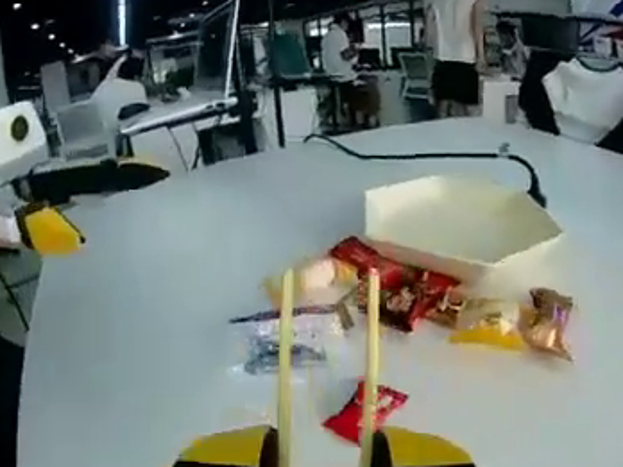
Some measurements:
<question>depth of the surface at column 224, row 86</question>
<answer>76.1cm.</answer>
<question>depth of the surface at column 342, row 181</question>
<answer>56.1cm.</answer>
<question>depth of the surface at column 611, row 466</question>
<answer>12.3cm.</answer>
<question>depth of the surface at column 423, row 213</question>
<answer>42.5cm.</answer>
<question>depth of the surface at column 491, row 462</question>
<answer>15.0cm.</answer>
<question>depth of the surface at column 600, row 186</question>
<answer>49.1cm.</answer>
